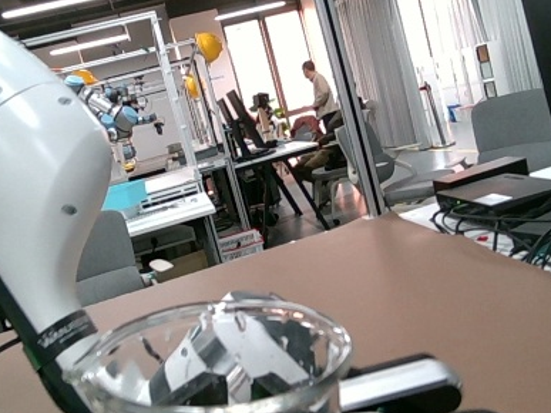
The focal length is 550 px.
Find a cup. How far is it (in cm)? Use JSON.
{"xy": [249, 372], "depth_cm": 13.0}
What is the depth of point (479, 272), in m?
0.877
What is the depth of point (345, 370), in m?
0.113
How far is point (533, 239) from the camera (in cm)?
92.6
